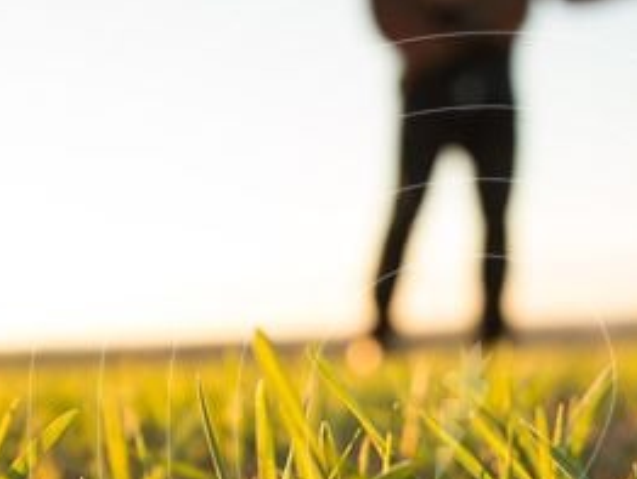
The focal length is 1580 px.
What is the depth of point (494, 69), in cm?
504.9
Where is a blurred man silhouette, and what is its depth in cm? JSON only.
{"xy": [468, 27], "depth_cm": 489.7}
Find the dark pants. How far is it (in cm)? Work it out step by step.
Location: (487, 147)
Edges: (387, 319), (470, 62)
Span in the image = √((470 - 387)² + (319 - 62)²) = 270 px
True span ≈ 83.1 cm
Depth = focal length × true span / span in the image = 1580 × 83.1 / 270 = 486.3 cm
